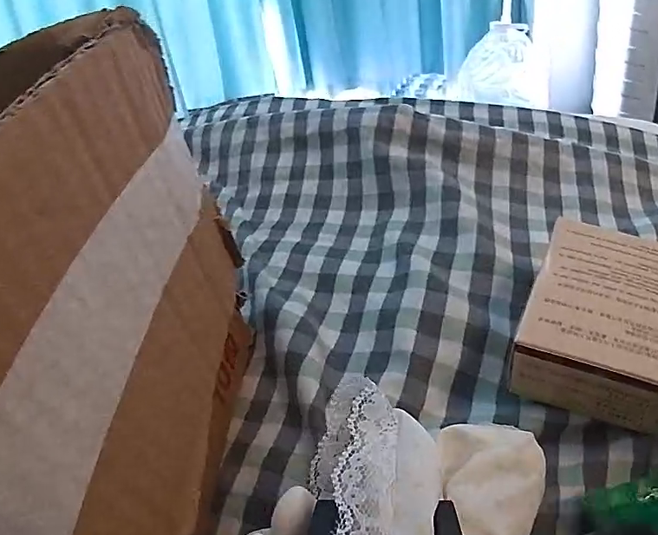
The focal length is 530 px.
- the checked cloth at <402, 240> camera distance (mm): 252
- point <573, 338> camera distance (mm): 164
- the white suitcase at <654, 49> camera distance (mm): 1217
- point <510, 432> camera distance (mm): 151
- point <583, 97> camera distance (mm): 1745
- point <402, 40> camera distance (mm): 1888
